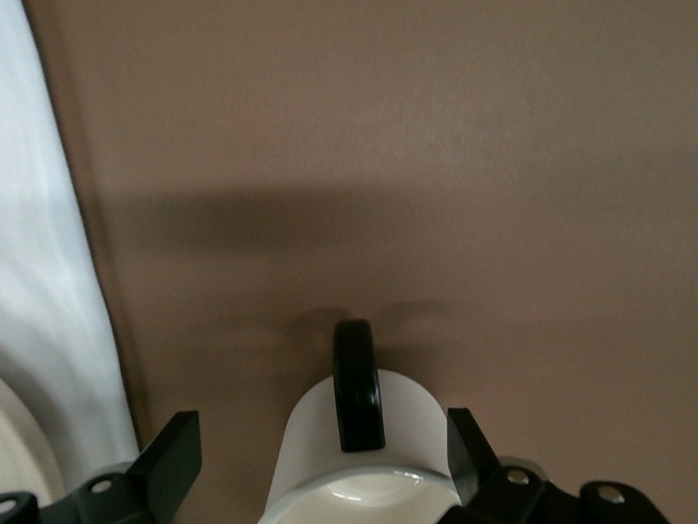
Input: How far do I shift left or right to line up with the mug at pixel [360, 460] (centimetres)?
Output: 1.4 centimetres right
